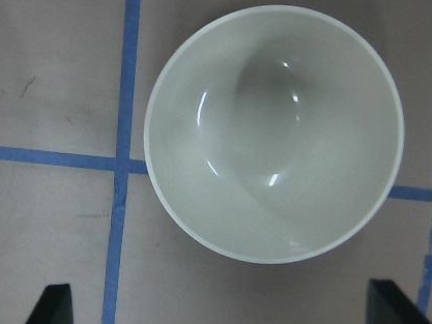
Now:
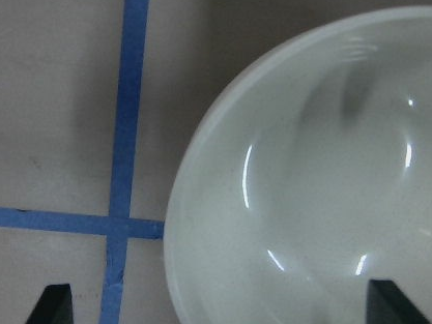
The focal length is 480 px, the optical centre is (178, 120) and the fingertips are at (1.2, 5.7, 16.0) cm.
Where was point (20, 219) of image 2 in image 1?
[58, 159]
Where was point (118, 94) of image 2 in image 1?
[121, 75]
